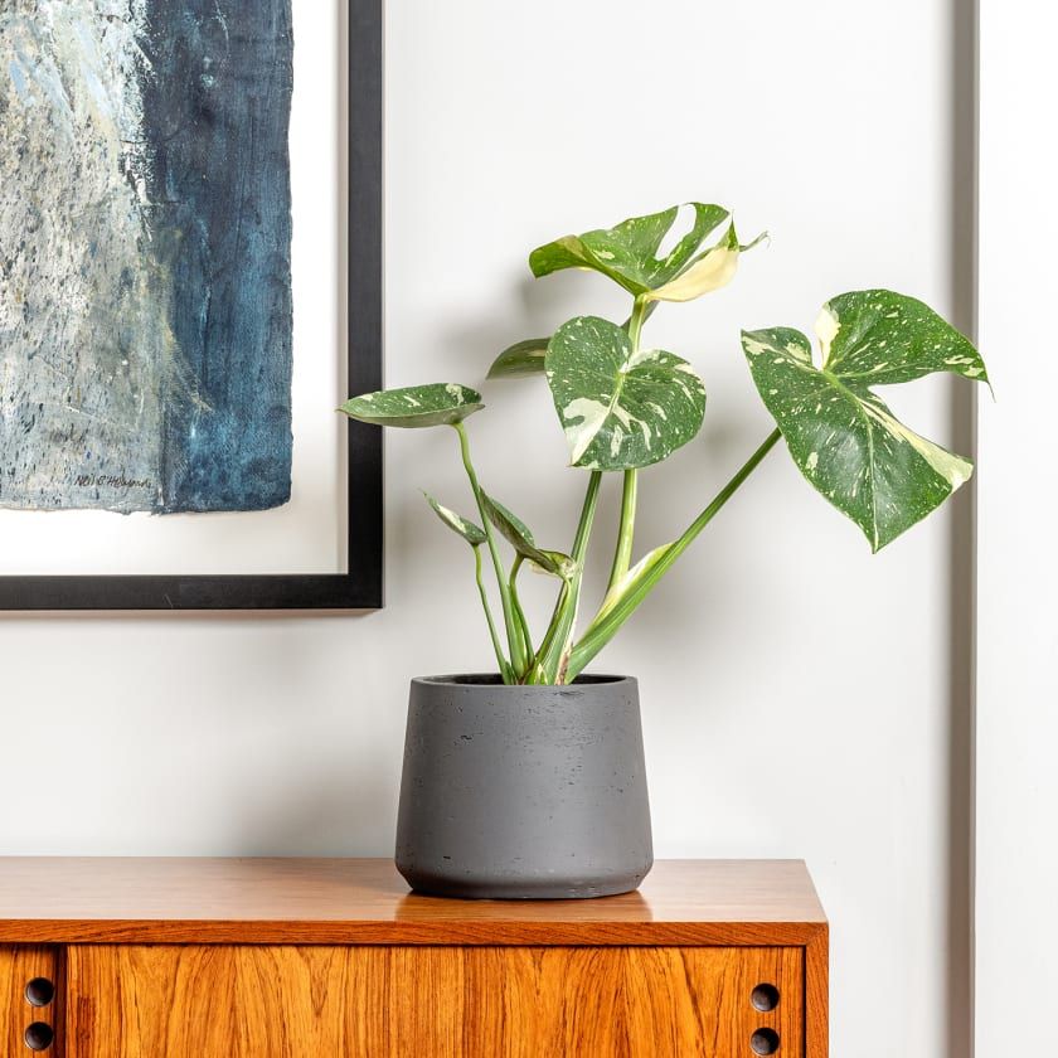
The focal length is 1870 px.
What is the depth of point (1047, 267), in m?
1.668
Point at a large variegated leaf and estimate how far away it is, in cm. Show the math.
Position in the image: (858, 415)
Edge pixels: (833, 299), (901, 530)
Size in the image = sqrt((901 - 833)^2 + (530 - 299)^2) = 241 px
True size ≈ 18.4 cm
Distance from the camera = focal length * true size / size in the image = 1870 * 18.4 / 241 = 142.8 cm
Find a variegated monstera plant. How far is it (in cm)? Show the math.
Position in the image: (669, 415)
Edge pixels: (432, 505), (961, 339)
Size in the image = sqrt((961 - 432)^2 + (505 - 339)^2) = 554 px
True size ≈ 43.9 cm
Distance from the camera = focal length * true size / size in the image = 1870 * 43.9 / 554 = 148.2 cm
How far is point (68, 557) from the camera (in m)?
1.730
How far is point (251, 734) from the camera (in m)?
1.740
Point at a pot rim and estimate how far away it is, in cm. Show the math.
Position in the image: (500, 685)
Edge pixels: (412, 680), (634, 680)
Size in the image = 634 - 412 = 222 px
True size ≈ 19.1 cm
Distance from the camera = focal length * true size / size in the image = 1870 * 19.1 / 222 = 160.9 cm
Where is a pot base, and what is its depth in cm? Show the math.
Position in the image: (520, 886)
Edge pixels: (404, 878), (639, 886)
Size in the image = sqrt((639 - 404)^2 + (886 - 878)^2) = 235 px
True size ≈ 18.6 cm
Distance from the camera = focal length * true size / size in the image = 1870 * 18.6 / 235 = 148.0 cm
